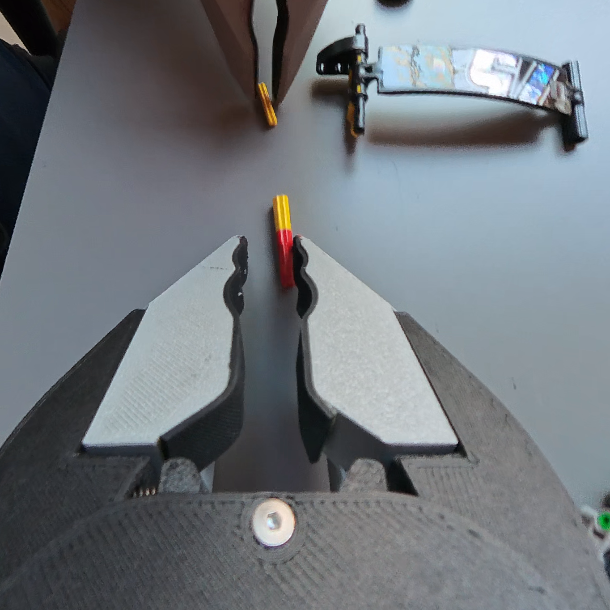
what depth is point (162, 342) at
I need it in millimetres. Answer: 83 mm.
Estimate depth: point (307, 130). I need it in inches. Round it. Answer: 7 in.
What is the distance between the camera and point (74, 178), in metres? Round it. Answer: 0.16 m.
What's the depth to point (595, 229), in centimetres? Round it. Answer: 16 cm.
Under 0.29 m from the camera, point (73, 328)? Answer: Yes.
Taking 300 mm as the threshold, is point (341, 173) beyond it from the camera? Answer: No.
